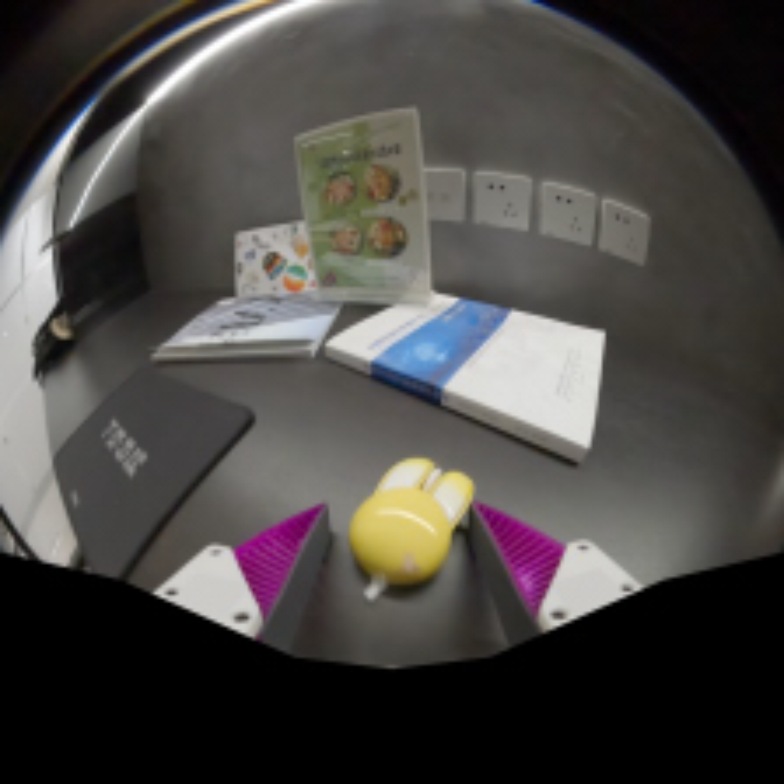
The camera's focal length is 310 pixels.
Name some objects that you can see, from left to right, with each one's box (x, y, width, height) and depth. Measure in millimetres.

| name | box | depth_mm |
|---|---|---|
| white and blue book | [150, 294, 190, 66] | 439 |
| white patterned card | [234, 220, 84, 78] | 544 |
| green menu sign | [294, 108, 136, 196] | 368 |
| white and blue book | [326, 294, 280, 168] | 288 |
| yellow computer mouse | [350, 458, 122, 140] | 145 |
| white wall socket | [424, 168, 42, 52] | 395 |
| white wall socket | [472, 172, 60, 59] | 375 |
| white wall socket | [539, 182, 59, 63] | 342 |

